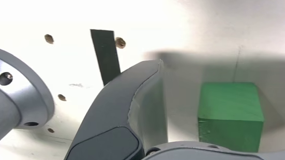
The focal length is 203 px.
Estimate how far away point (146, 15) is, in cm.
13.9
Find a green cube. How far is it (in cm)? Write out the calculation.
Location: (231, 115)
Edges: (197, 117), (264, 117)
Apparent span = 264 − 197 = 67 px
Actual span ≈ 4.0 cm
Distance = focal length × actual span / apparent span = 203 × 4.0 / 67 = 12.1 cm
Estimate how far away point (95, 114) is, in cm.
8.1
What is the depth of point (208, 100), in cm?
14.1
